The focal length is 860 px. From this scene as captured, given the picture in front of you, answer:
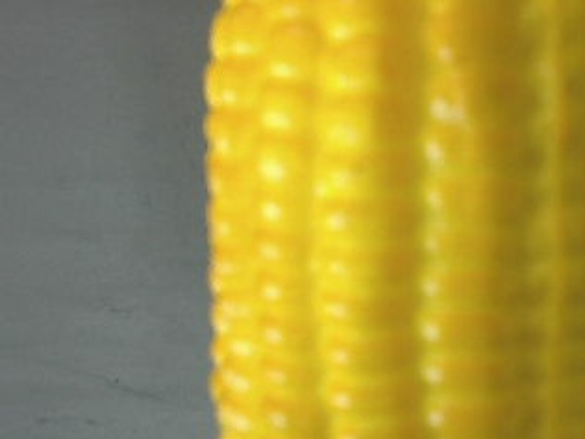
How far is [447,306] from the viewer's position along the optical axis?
3.26 inches

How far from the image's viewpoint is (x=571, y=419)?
0.285 feet

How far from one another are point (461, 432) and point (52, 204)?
0.785 ft

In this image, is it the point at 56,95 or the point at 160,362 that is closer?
the point at 56,95

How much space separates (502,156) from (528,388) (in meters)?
0.02

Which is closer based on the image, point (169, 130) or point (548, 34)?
point (548, 34)

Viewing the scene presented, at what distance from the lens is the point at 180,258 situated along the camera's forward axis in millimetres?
303

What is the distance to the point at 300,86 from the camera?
0.276 ft

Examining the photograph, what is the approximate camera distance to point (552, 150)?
0.08 meters

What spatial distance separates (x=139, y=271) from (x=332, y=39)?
9.19 inches

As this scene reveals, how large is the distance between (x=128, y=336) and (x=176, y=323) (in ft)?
0.06

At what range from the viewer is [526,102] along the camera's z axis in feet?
0.26

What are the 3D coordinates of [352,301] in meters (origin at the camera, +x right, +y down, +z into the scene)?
(0.006, 0.008, 0.084)

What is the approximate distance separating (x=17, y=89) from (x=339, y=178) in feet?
0.77

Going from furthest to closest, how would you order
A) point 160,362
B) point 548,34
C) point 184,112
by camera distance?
point 160,362
point 184,112
point 548,34

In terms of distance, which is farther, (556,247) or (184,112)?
(184,112)

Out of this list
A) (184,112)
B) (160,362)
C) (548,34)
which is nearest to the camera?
(548,34)

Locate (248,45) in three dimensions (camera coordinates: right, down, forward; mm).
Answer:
(-5, -18, 89)

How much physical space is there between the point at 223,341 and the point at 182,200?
20.5 centimetres

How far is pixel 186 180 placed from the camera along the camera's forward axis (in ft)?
0.97

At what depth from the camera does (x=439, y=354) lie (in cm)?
8.4

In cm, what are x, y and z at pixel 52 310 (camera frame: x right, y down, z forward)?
(-8.5, 3.2, 31.1)

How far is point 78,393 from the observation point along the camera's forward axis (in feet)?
1.05
